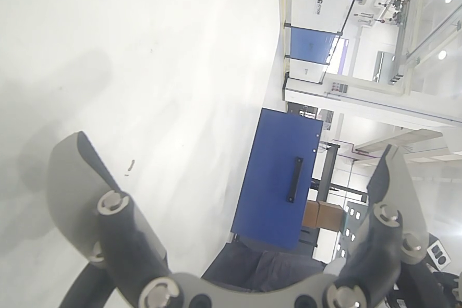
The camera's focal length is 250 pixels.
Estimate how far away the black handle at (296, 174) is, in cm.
76.1
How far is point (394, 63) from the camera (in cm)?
627.2
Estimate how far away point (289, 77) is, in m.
6.911
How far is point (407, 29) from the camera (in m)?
5.762
